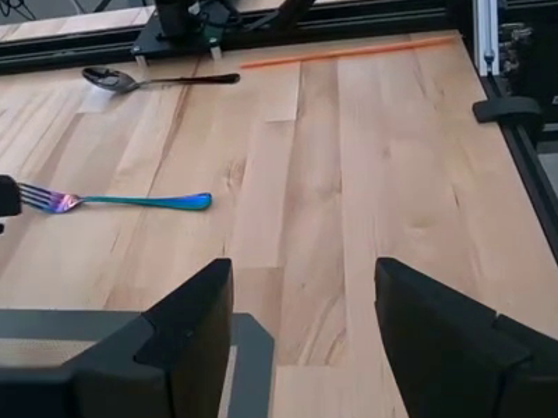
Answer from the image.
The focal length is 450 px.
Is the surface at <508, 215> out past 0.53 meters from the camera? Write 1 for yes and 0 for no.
0
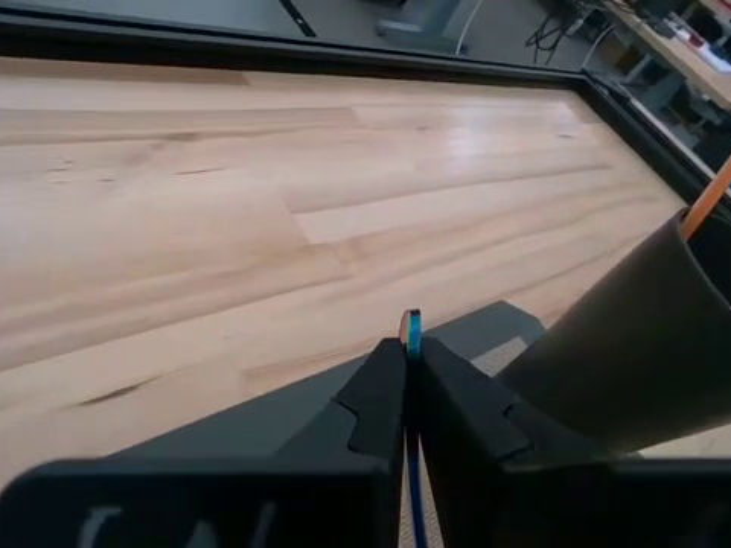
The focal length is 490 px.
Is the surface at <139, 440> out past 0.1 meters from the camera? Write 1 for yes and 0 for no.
1
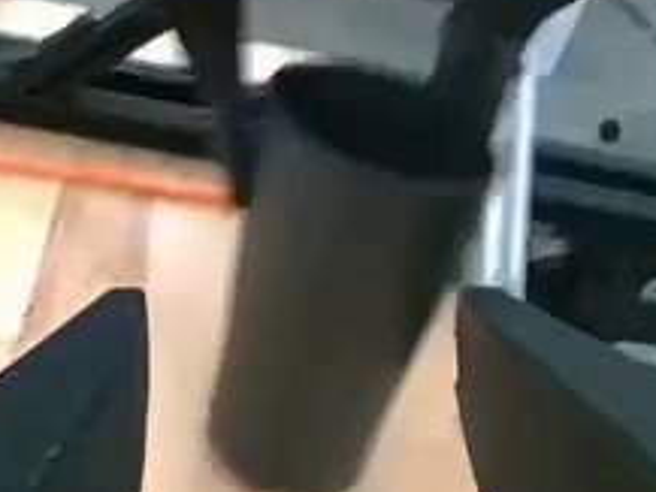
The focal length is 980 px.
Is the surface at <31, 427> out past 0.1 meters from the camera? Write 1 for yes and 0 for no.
0
